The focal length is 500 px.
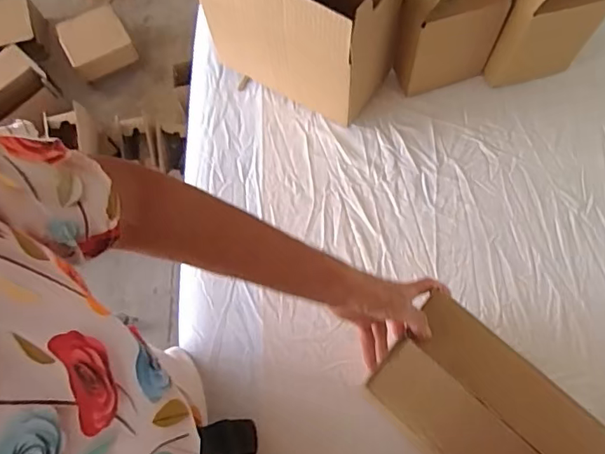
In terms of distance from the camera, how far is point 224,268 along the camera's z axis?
426 millimetres

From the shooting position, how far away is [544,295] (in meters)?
0.65

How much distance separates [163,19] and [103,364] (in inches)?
63.71

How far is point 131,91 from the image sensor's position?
1.56 meters

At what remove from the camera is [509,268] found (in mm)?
666

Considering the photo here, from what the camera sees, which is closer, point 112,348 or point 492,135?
point 112,348

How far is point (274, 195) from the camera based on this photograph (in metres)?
0.73

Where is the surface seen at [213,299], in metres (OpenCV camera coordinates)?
(-0.116, 0.098, 0.691)

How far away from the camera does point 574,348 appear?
0.63 metres

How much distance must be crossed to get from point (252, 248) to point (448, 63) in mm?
502

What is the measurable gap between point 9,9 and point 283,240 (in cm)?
158.7

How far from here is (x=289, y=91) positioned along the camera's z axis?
30.08 inches

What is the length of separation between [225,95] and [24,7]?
1160mm

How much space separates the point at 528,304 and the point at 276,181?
0.40 metres

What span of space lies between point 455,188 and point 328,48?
0.28 meters

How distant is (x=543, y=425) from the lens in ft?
1.46

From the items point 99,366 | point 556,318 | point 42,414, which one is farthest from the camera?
point 556,318

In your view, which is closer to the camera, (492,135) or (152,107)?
(492,135)

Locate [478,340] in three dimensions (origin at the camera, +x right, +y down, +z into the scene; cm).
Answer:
(17.9, 11.5, 48.3)

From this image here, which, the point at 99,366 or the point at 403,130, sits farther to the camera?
the point at 403,130

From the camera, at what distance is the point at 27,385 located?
22.6cm

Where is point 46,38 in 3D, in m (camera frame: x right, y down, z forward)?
(-0.742, -0.556, 1.574)

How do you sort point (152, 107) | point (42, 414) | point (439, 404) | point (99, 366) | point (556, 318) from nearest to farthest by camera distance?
point (42, 414)
point (99, 366)
point (439, 404)
point (556, 318)
point (152, 107)
